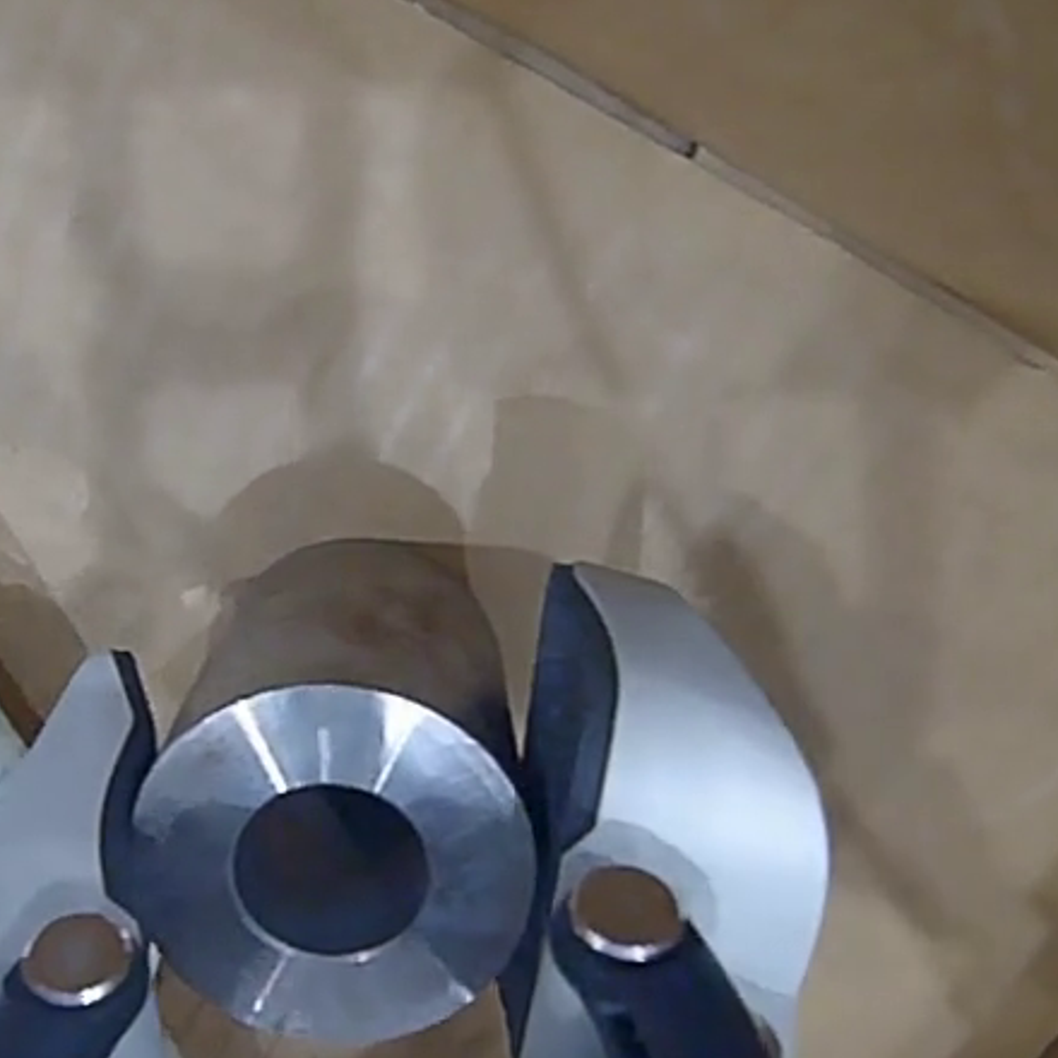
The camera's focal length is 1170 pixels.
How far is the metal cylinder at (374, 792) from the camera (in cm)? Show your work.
True size ~ 3.3 cm
Edge pixels: (140, 792), (520, 792)
Apparent size = 520 - 140 = 380 px
Distance from the camera = focal length * true size / apparent size = 1170 * 3.3 / 380 = 10.2 cm
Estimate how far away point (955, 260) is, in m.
0.119
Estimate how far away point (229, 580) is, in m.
0.151
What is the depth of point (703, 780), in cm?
9.4
